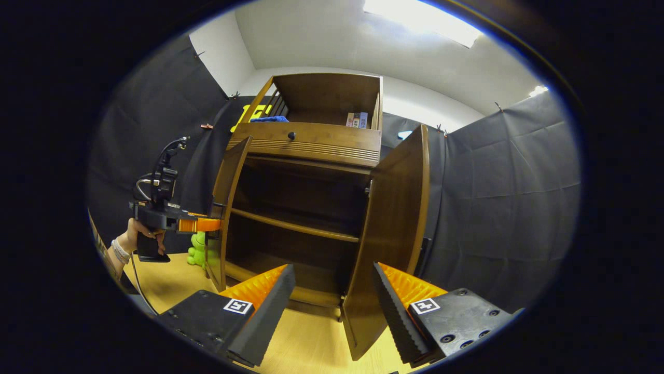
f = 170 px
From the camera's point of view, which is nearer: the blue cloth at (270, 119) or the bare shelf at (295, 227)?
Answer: the bare shelf
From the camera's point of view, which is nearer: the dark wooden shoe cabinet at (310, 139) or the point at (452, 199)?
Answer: the dark wooden shoe cabinet at (310, 139)
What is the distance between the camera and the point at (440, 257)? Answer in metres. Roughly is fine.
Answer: around 0.80 m
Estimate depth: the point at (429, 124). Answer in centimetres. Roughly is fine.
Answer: around 119 cm
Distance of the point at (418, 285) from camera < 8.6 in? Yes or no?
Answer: yes
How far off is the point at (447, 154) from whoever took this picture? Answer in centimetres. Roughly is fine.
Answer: around 101 cm
